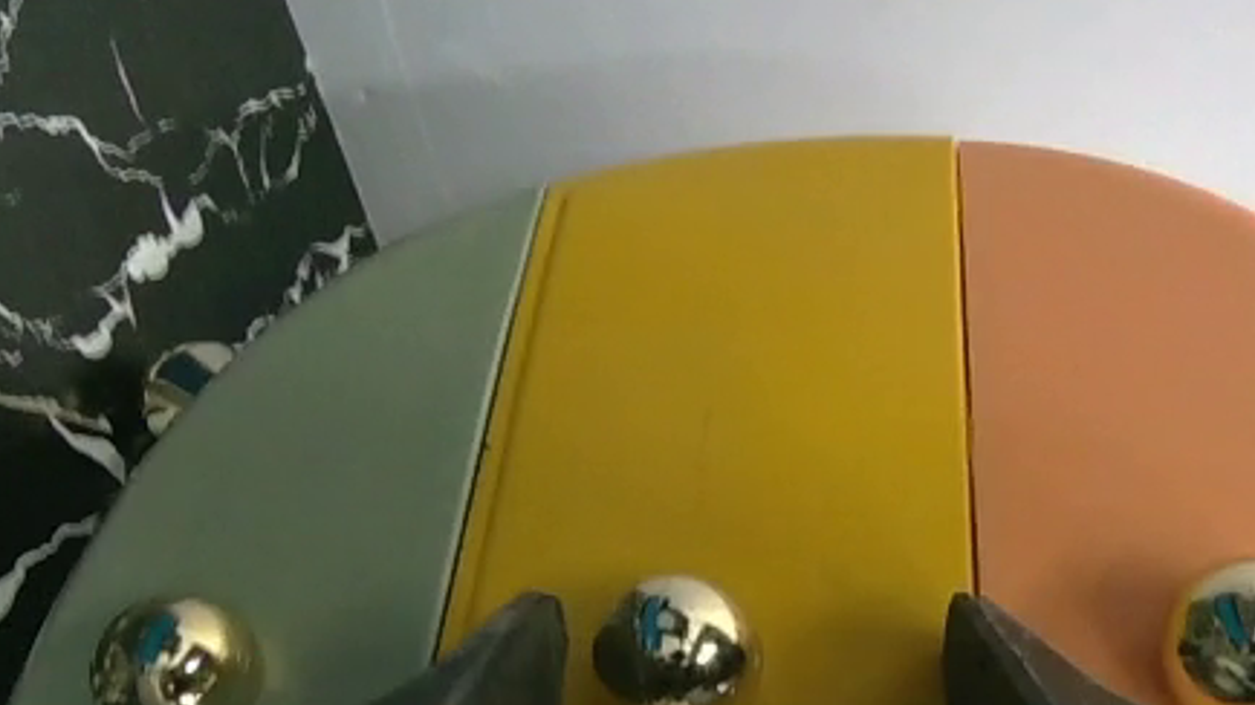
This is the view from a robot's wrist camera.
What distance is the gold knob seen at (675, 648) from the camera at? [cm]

about 14.3cm

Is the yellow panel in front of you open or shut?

Shut

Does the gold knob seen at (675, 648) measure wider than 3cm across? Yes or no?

no

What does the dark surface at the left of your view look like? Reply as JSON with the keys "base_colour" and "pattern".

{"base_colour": "black", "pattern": "white marble veins"}

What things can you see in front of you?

Green, yellow and orange panels with shiny gold knobs, a black marbled surface with white veins, a pale plain surface, and two dark gripper fingers.

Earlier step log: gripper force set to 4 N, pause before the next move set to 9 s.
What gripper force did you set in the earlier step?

4 N

